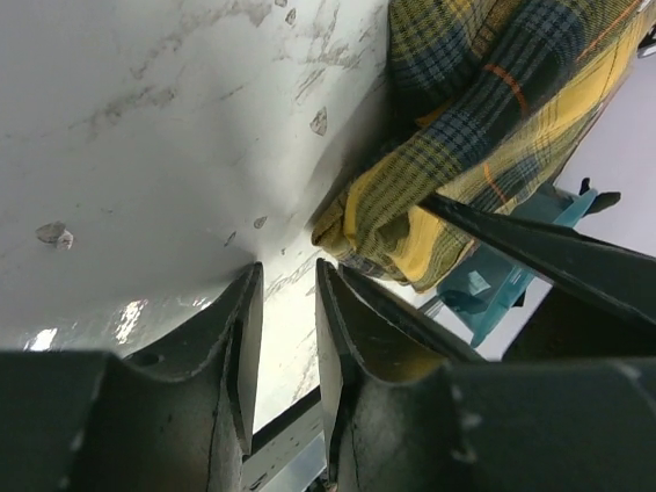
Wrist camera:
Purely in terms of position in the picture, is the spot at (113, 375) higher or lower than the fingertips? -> Lower
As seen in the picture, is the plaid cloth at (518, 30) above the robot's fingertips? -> Yes
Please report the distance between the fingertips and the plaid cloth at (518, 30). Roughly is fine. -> About 10cm
